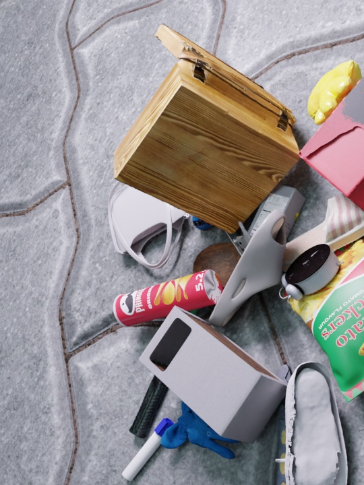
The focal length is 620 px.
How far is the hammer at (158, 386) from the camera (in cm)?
122.5
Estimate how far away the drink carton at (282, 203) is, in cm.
121.3
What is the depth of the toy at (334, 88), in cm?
118.5
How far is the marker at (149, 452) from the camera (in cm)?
117.0
